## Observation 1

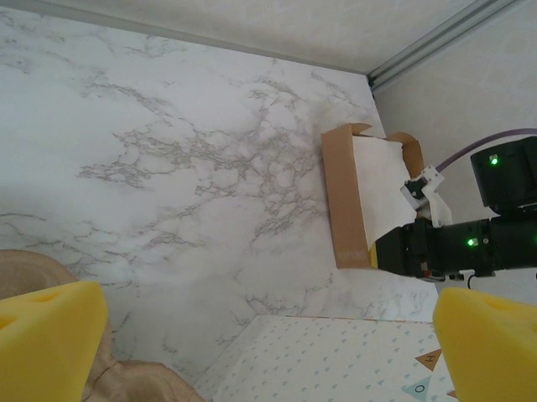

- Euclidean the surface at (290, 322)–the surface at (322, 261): 16.0 cm
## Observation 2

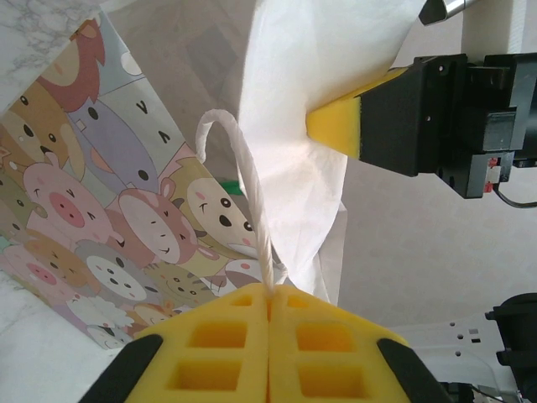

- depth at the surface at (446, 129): 18.1 cm
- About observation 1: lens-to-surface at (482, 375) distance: 7.5 cm
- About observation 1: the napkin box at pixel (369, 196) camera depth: 51.4 cm
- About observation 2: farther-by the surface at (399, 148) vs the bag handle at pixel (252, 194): 9.6 cm
